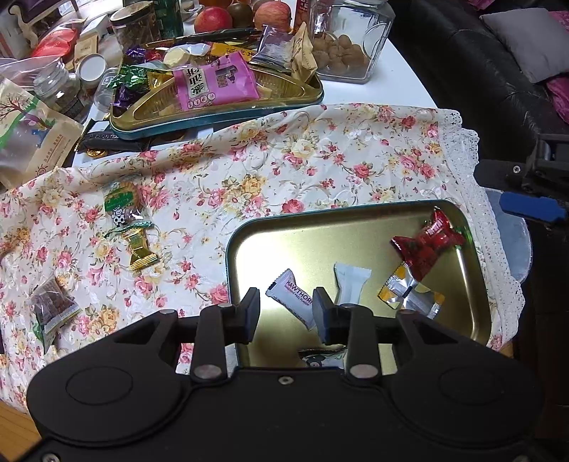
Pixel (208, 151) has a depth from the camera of 31.0 centimetres.
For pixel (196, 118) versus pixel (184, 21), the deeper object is pixel (184, 21).
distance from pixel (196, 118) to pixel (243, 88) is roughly 7.4 centimetres
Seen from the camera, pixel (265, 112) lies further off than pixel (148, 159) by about 4.3 centimetres.
